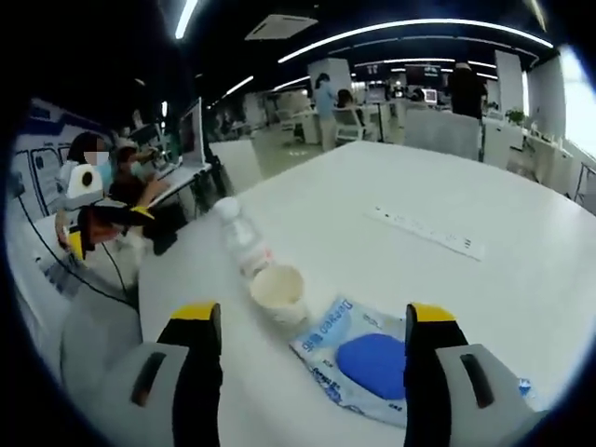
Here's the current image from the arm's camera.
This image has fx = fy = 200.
Say whether the spot at pixel x=318, y=96 sits closer to the lens than the spot at pixel x=295, y=357 does. Yes or no?
no

Which is the more distant of the spot at pixel x=456, y=202 and the spot at pixel x=261, y=106?
The spot at pixel x=261, y=106, it's more distant.

Give the depth of the spot at pixel x=356, y=226 relative to the camera. Give it in centimeters.
Depth: 42.5 centimeters.

If I'm looking through this camera, how far away is the spot at pixel x=169, y=300? Give it in centimeters.
32.4 centimeters, roughly.

